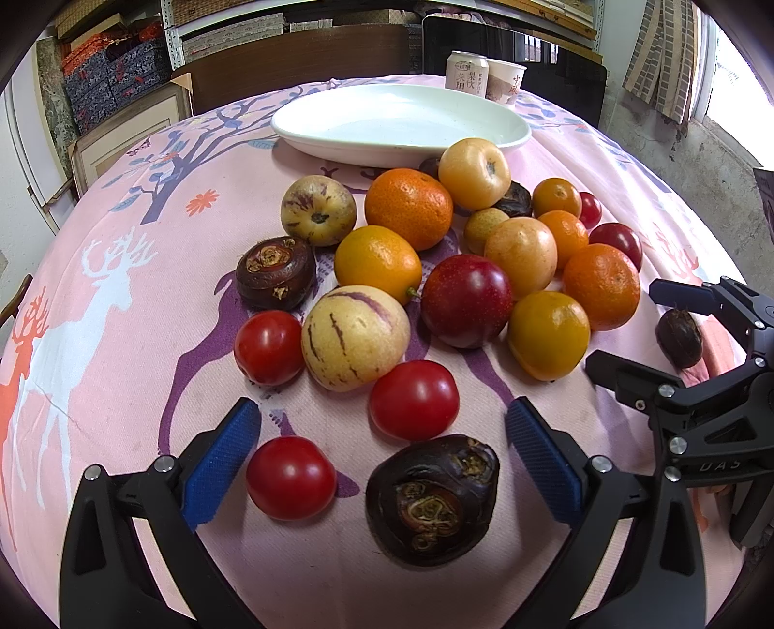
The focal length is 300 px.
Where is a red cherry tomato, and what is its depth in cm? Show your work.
Position in the image: (412, 402)
Edges: (368, 408), (458, 393)
Apparent size = sqrt((458 - 368)^2 + (408 - 393)^2) = 91 px
Actual size ≈ 3.1 cm
Distance = focal length * actual size / apparent size = 300 * 3.1 / 91 = 10.2 cm
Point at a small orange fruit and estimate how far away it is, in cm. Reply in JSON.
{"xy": [407, 202], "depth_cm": 13.6}
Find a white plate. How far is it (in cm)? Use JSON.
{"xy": [382, 125], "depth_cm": 27.4}
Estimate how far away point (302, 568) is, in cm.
7.7
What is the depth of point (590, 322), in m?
0.12
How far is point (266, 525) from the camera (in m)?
0.09
